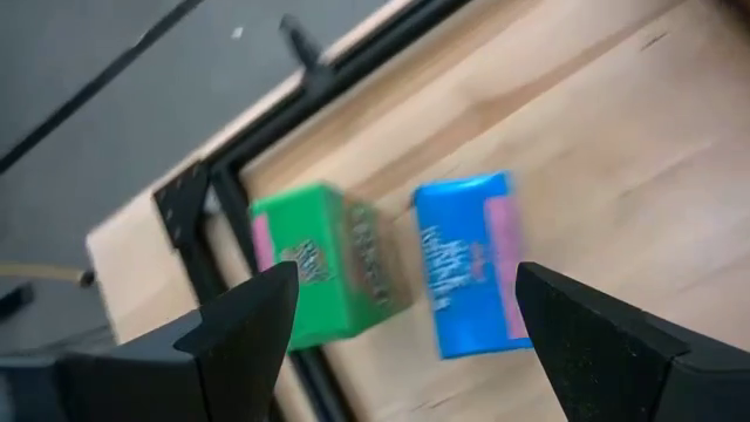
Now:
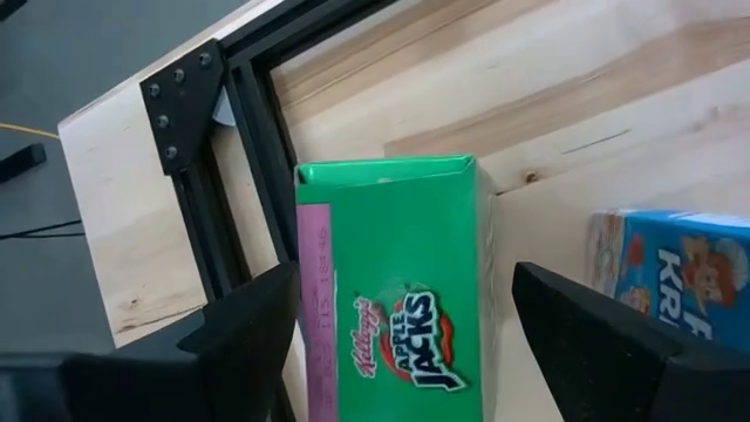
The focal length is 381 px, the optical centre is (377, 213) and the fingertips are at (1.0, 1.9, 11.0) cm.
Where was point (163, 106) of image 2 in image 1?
[169, 204]
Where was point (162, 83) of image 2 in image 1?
[168, 190]
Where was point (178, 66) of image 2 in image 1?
[178, 177]
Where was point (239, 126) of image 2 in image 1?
[223, 210]
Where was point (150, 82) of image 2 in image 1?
[160, 190]
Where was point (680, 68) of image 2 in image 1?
[476, 127]
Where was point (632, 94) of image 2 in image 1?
[453, 147]
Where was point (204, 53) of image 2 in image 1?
[195, 166]
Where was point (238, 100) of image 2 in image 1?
[220, 193]
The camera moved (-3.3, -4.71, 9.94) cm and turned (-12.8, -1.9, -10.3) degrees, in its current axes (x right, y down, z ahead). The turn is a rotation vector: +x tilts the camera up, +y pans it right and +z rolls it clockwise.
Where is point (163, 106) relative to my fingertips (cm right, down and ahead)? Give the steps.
Same point in image 1: (169, 204)
Lens distortion: small
With the camera's turn undone = (169, 204) rotated by (12.8, 1.9, 10.3) degrees = (190, 81)
Parallax in x = 190 − 163 = 27 px
Pixels from centre = 190 − 377 = -187 px
Depth = (focal length × move right − pixels from centre × move ahead) ÷ parallax = (381 × (-3.3) − (-187) × 9.94) ÷ 27 = (-1257.3 − (-1858.78)) ÷ 27 = 601.48 ÷ 27 = 22.3 cm
Right of the camera ≈ -12.7 cm
Down from the camera ≈ -6.4 cm
Offset = (right, down, depth) − fingertips = (-12.7, -6.4, 22.3) − (1.0, 1.9, 11.0) = (-13.7, -8.3, 11.3) cm
Between the fingers? no
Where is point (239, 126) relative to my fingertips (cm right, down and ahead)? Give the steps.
Same point in image 1: (223, 210)
Lens distortion: small
With the camera's turn undone = (223, 210) rotated by (12.8, 1.9, 10.3) degrees = (243, 97)
Parallax in y = 97 − 126 = -29 px
Pixels from centre = 97 − 213 = -116 px
Depth = (focal length × move down − pixels from centre × move ahead) ÷ parallax = (381 × (-4.71) − (-116) × 9.94) ÷ (-29) = (-1794.51 − (-1153.04)) ÷ (-29) = -641.47 ÷ (-29) = 22.1 cm
Right of the camera = (x − centre x) × depth ÷ focal length = (239 − 377) × 22.1 ÷ 381 = -8.0 cm
Down from the camera = (y − centre y) × depth ÷ focal length = (126 − 213) × 22.1 ÷ 381 = -5.0 cm
Offset = (right, down, depth) − fingertips = (-8.0, -5.0, 22.1) − (1.0, 1.9, 11.0) = (-9.0, -6.9, 11.1) cm
Between the fingers? no
